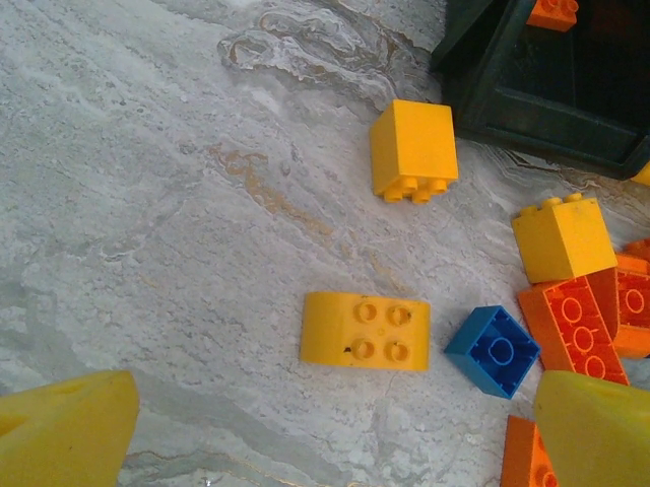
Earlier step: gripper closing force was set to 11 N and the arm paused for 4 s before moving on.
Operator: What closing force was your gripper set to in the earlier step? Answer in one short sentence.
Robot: The gripper closing force was set to 11 N.
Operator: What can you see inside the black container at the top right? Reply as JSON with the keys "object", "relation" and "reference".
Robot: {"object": "orange brick", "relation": "in", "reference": "black container"}
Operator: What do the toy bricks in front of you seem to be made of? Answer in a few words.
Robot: Hard, coloured plastic
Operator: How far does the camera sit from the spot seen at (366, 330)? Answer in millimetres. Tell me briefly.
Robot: I'd estimate 176 mm.
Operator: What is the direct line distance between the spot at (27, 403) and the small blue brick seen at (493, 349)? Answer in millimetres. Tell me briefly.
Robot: I'd say 187 mm.
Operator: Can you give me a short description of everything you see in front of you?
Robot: Yellow, orange and blue toy bricks are scattered on a grey, marble-patterned surface, with most of them towards the right. Part of a black container is at the top right, and two yellow gripper fingers show at the bottom corners.
